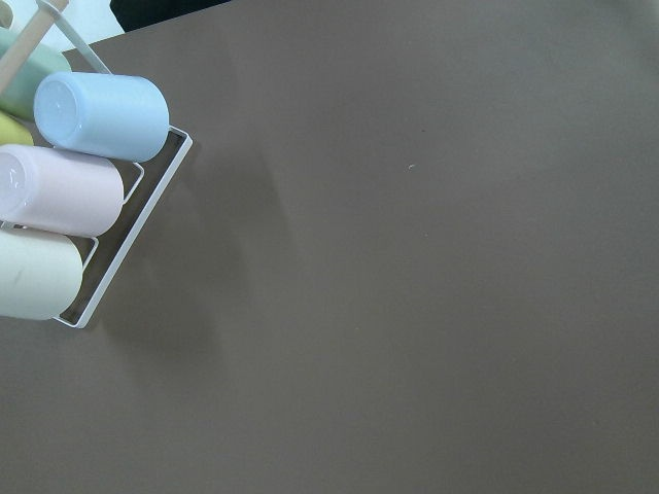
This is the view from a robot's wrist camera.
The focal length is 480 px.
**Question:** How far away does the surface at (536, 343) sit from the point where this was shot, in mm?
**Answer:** About 450 millimeters

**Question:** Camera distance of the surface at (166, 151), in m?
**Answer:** About 0.517 meters

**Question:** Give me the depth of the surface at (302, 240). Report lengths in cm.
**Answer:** About 48.8 centimeters

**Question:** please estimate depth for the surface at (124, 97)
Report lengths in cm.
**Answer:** About 39.1 centimeters

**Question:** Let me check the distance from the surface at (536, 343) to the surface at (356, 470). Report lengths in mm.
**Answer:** About 204 millimeters

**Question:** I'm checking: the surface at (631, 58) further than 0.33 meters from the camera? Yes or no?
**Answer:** Yes

